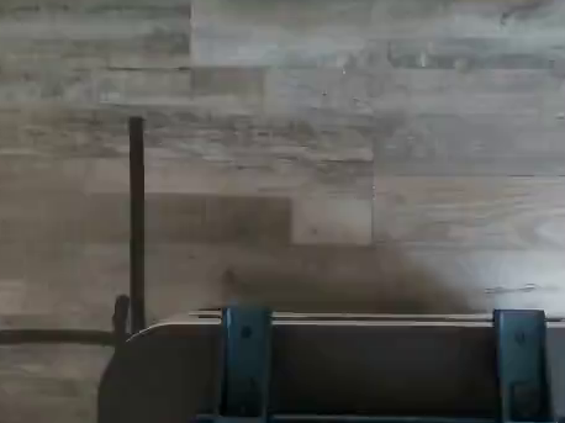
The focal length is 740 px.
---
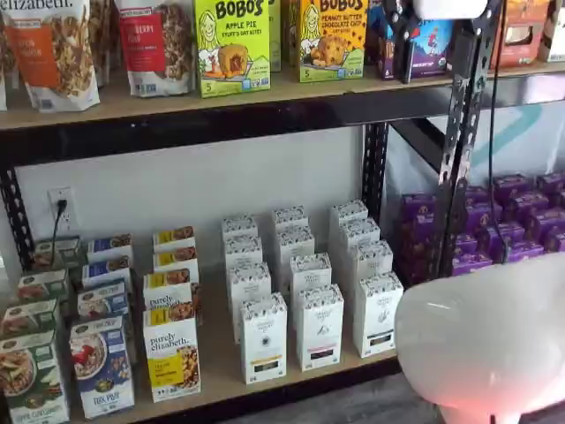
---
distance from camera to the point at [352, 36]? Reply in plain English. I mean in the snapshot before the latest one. Maybe 39.0 inches.
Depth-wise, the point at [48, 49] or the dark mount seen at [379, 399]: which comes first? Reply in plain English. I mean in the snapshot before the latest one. Should be the dark mount seen at [379, 399].
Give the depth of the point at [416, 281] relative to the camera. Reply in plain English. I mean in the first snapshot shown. 38.6 inches or so.
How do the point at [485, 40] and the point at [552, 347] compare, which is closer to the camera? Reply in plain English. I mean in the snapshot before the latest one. It looks like the point at [552, 347] is nearer.
